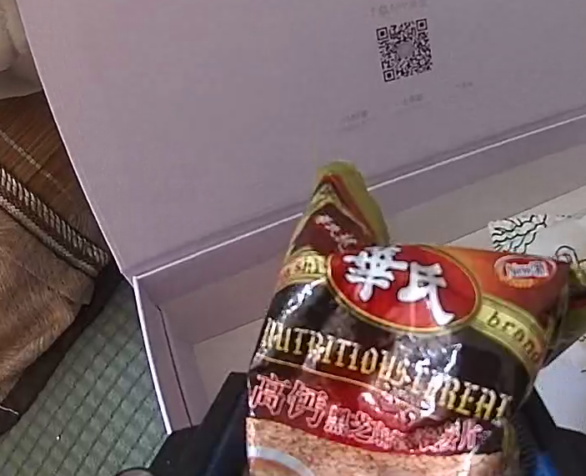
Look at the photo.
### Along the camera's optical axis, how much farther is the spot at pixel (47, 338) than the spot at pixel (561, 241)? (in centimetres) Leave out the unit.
4.0

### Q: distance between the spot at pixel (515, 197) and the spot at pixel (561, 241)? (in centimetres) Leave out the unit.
4.9

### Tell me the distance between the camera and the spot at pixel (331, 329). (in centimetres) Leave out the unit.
9.0

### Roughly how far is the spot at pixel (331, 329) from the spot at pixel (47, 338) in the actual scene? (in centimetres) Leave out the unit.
16.9

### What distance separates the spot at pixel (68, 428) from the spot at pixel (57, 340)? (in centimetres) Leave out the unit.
4.0

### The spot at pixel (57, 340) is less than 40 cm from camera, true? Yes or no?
Yes

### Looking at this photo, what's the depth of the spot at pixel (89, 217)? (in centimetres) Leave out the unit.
21.2

